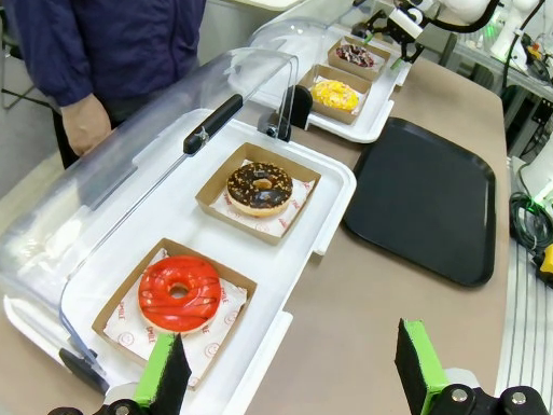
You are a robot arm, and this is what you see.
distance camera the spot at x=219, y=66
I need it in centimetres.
Depth: 45 cm.
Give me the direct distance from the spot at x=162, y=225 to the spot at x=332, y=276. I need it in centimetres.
~23 cm
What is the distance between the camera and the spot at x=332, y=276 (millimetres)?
The depth is 503 mm.
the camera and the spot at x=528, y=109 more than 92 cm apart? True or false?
True
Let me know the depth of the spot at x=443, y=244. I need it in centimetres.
It's roughly 57 cm from the lens.
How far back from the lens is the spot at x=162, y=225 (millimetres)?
504 mm or so.
